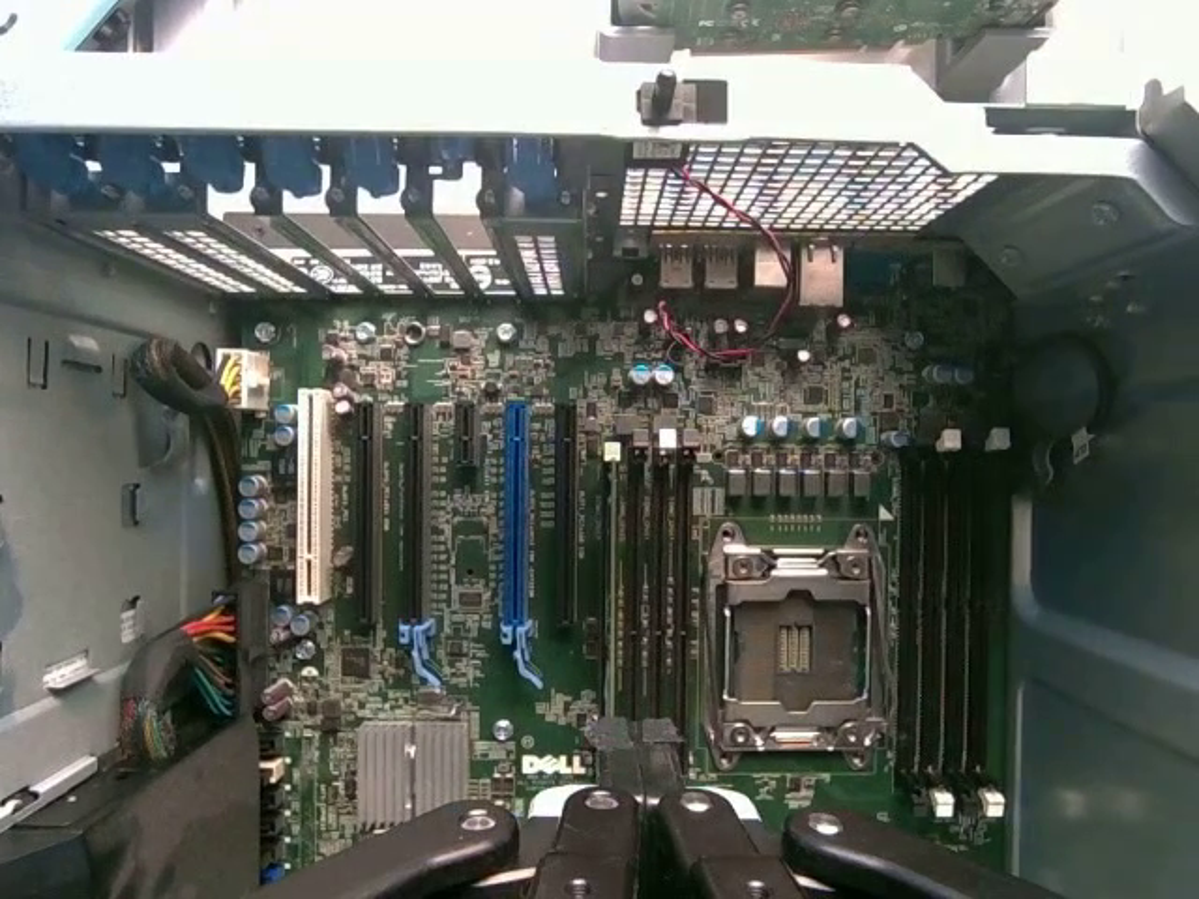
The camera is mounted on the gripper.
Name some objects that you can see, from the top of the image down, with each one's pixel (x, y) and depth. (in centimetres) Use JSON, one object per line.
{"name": "multicolored wire bundle", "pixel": [735, 354], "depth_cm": 30.3}
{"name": "black cable", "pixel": [173, 375], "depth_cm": 24.4}
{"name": "black RAM slot", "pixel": [467, 441], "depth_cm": 30.0}
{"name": "green circuit board", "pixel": [785, 444], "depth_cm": 30.9}
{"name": "black RAM slot", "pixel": [566, 454], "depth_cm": 30.1}
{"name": "white PCI slot", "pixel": [315, 487], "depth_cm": 29.4}
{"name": "black PCIe slot", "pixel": [414, 501], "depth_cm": 29.9}
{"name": "black RAM slot", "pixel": [634, 508], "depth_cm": 30.8}
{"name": "black RAM slot", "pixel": [933, 512], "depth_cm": 30.9}
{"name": "black RAM slot", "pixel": [368, 517], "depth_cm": 29.8}
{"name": "black PCIe slot", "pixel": [990, 521], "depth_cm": 31.0}
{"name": "green computer motherboard", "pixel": [491, 527], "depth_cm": 30.9}
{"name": "black PCIe slot", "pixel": [658, 547], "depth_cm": 30.7}
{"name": "black RAM slot", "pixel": [682, 560], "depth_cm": 30.7}
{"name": "blue PCIe slot", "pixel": [516, 628], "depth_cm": 29.7}
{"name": "multicolored wire bundle", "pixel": [212, 635], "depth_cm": 27.2}
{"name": "black RAM slot", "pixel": [958, 699], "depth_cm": 30.7}
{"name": "black RAM slot", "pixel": [907, 718], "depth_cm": 30.6}

